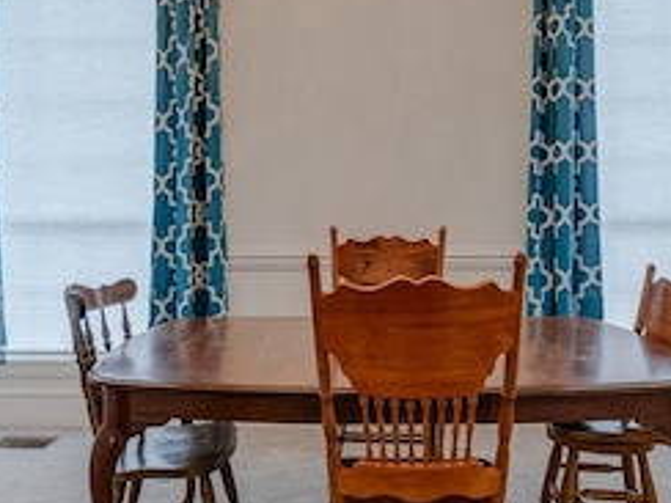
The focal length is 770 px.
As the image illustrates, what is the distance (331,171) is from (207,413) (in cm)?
237

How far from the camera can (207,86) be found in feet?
13.0

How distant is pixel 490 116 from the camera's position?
4073 millimetres

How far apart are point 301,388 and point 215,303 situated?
223 cm

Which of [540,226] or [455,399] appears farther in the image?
[540,226]

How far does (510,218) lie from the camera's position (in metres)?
4.10

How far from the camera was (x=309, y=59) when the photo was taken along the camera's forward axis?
4.07 meters

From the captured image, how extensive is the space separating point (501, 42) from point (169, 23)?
175 cm

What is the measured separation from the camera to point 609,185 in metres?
4.09

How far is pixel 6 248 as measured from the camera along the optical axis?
13.7 feet

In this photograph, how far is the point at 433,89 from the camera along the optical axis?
4.07 m

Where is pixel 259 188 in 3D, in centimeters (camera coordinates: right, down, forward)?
(-40, -35, 412)

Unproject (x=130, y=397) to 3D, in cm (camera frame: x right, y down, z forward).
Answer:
(-50, 35, 194)

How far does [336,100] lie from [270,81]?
37cm

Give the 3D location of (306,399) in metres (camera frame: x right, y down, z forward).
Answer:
(-0.07, 0.35, 1.88)

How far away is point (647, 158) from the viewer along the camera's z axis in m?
4.08

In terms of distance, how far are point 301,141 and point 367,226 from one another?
575mm

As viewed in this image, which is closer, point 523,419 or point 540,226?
point 523,419

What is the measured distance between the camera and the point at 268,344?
2329 mm

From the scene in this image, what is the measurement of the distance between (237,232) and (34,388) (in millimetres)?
1348
